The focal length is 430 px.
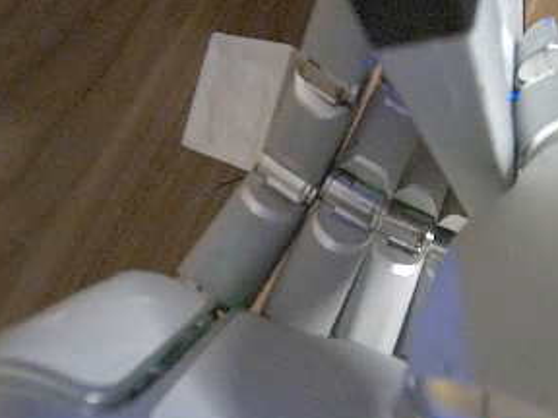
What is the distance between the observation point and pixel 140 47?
0.21 meters

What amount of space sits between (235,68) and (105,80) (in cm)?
5.2

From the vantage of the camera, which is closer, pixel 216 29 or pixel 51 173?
pixel 51 173

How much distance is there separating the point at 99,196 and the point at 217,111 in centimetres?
6.2

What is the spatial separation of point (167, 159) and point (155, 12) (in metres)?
0.06

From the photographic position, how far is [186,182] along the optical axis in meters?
0.24

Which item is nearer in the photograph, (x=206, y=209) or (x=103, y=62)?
(x=103, y=62)

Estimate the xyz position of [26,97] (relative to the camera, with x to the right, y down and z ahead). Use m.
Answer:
(-0.089, -0.037, 0.191)

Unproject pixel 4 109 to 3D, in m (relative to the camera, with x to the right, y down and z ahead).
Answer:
(-0.094, -0.032, 0.188)

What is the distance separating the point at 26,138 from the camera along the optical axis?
195 mm

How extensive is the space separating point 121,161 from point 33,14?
2.30 inches

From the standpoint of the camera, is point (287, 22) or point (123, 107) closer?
point (123, 107)

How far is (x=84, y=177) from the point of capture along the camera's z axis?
0.695 feet

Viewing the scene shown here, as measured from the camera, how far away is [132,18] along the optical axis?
0.21 metres

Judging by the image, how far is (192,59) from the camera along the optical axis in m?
0.23

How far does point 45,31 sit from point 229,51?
0.07 meters

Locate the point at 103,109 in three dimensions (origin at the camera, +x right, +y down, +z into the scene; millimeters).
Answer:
(-69, -38, 209)

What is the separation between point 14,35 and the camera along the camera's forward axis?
18.4 cm

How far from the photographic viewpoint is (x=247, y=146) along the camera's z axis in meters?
0.20

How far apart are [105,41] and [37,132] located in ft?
0.14

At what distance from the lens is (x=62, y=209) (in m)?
0.21
